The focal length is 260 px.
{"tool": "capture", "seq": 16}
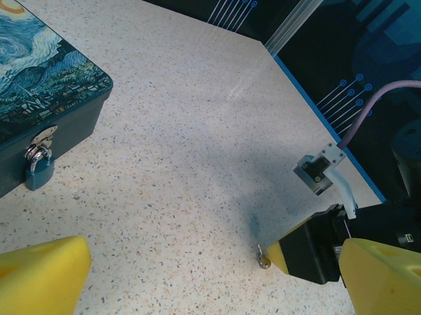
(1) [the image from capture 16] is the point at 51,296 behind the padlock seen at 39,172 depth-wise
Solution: no
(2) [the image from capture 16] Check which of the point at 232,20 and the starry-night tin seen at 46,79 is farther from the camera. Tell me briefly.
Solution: The point at 232,20 sits farther back.
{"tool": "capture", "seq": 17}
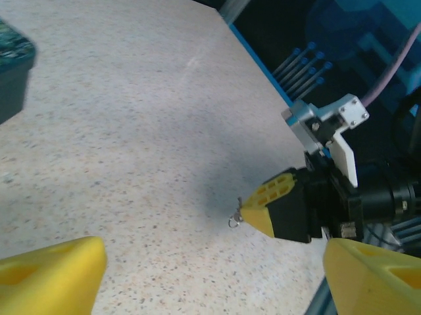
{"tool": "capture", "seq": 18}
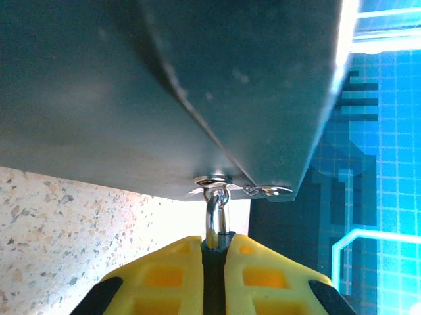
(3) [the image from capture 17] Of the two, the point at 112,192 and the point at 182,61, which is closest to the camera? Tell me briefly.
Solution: I'd say the point at 112,192.
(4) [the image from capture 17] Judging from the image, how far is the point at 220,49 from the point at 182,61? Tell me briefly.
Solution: Just about 18.1 cm.
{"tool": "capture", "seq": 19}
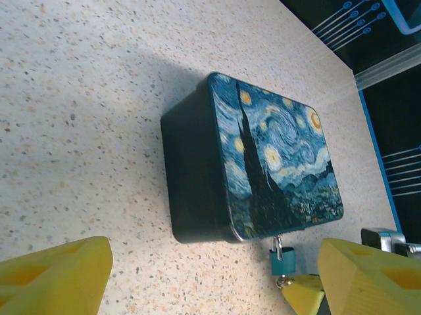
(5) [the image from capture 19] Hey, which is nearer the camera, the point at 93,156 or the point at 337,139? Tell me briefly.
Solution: The point at 93,156 is closest.
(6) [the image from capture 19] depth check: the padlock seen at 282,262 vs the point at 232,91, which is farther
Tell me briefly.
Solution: It would be the padlock seen at 282,262.
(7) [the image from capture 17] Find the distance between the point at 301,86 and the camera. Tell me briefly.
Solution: I'd say 74.6 cm.
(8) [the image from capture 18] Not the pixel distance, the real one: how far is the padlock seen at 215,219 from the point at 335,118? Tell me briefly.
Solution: Around 69.5 cm, point to point.
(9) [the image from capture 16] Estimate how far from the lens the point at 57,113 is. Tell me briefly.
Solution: I'd estimate 19.1 cm.
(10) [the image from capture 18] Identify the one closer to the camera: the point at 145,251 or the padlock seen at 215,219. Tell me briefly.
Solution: I'd say the padlock seen at 215,219.
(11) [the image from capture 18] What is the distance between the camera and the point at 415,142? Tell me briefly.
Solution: Estimated at 61.7 cm.
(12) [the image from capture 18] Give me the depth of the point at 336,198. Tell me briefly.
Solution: Close to 64.1 cm.
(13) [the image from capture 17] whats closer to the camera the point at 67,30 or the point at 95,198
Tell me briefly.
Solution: The point at 95,198 sits closer.
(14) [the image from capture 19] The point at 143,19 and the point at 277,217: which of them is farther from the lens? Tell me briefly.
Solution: The point at 143,19 is the farther one.
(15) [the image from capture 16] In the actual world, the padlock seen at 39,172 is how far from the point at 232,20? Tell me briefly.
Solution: Straight line: 67.2 cm.
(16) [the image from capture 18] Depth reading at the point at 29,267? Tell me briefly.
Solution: Maybe 9.0 cm.
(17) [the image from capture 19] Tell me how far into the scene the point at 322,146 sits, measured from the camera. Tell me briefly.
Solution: Close to 28.2 cm.
